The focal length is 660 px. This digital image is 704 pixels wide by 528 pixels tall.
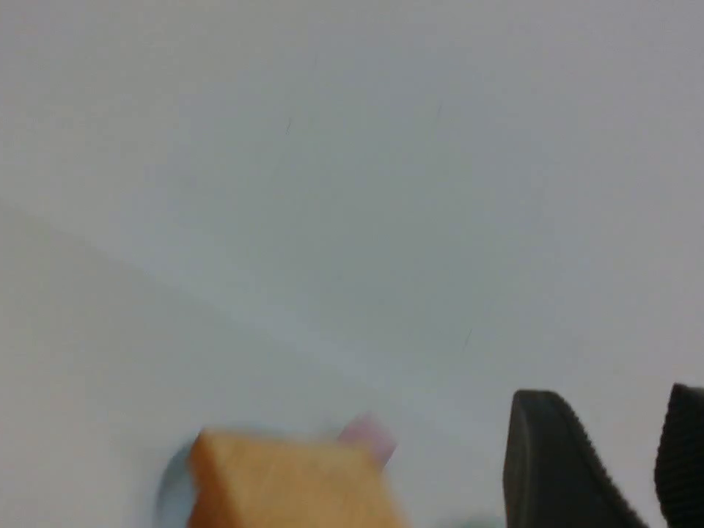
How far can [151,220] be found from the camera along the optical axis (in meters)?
0.551

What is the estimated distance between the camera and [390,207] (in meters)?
0.566

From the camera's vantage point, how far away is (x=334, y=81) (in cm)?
52.5

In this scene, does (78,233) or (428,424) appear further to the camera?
(428,424)

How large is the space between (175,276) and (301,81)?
195 mm

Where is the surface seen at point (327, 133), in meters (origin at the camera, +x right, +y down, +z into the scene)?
(-0.020, -0.106, 0.539)

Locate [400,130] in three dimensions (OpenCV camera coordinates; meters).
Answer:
(0.040, -0.109, 0.544)

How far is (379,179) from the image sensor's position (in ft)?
1.826

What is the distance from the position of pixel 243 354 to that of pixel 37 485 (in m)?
0.238

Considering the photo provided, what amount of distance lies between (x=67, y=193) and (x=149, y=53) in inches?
5.19

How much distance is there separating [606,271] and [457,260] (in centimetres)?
14.1

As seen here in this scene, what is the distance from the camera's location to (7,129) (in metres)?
0.516

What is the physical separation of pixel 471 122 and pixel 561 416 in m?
0.474

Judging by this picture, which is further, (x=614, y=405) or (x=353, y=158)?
(x=614, y=405)

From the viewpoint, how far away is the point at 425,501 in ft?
1.972

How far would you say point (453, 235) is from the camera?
0.581 meters

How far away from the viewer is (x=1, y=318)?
487 mm

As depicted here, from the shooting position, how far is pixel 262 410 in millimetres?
586

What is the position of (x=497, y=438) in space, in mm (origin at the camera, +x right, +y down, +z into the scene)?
(144, 174, 654)

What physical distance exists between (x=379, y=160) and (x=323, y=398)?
22.8 centimetres
